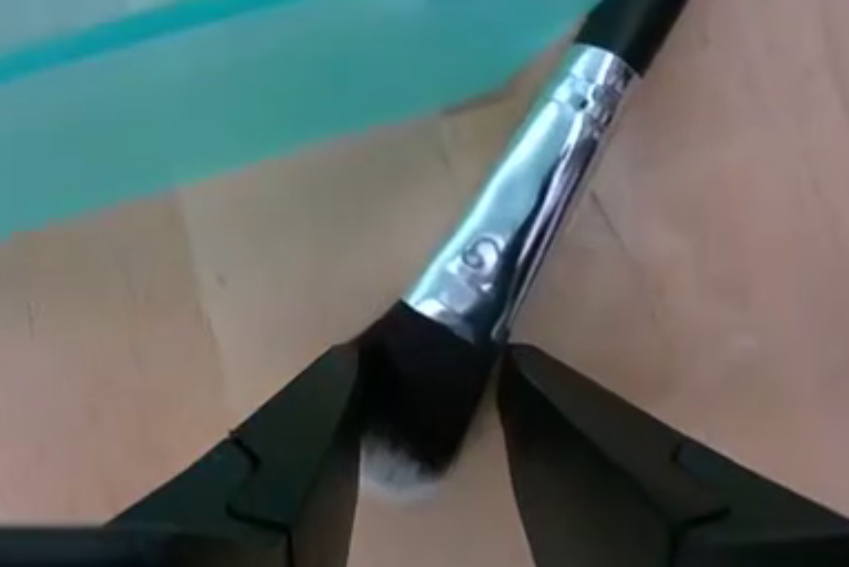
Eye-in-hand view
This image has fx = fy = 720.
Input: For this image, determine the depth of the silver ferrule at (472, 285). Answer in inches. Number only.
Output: 3.9
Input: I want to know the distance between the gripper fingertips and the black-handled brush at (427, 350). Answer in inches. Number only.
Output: 0.4
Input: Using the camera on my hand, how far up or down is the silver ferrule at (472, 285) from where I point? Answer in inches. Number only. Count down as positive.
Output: -0.6
